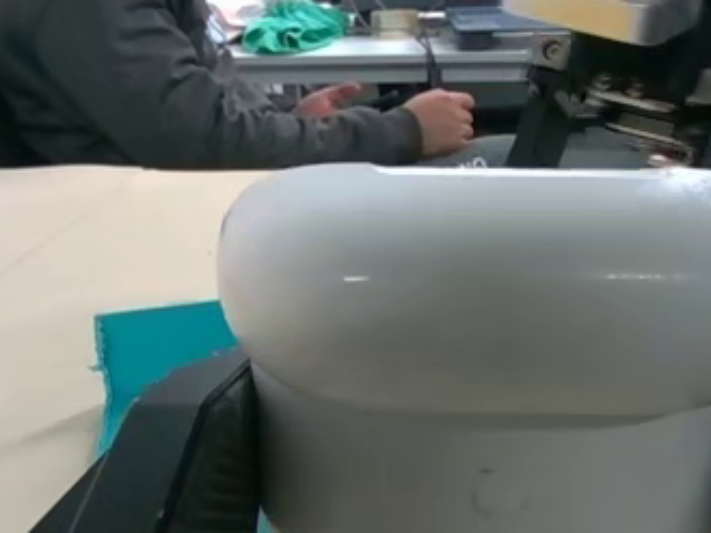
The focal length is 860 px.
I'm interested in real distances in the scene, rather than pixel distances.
**Question:** How far do you reckon point [148, 93] is from point [333, 499]? Round it.
**Answer:** 86 cm

**Question:** How far is point [364, 331] from where the picture was taken? Round it.
**Answer:** 8 cm

**Question:** Which one is more in the foreground, point [528, 126] or point [396, 281]?
**Answer:** point [396, 281]

**Question:** Distance from point [396, 281] to point [495, 326]? Round it.
**Answer:** 1 cm

**Question:** I need to know which is nearer the camera, point [148, 93] or point [677, 324].
**Answer:** point [677, 324]

**Question:** Tell me if point [333, 499] is beyond 4 cm from the camera. Return a boolean.
**Answer:** true

**Question:** How far off is point [495, 326] from whoever took this picture? Round it.
**Answer:** 7 cm

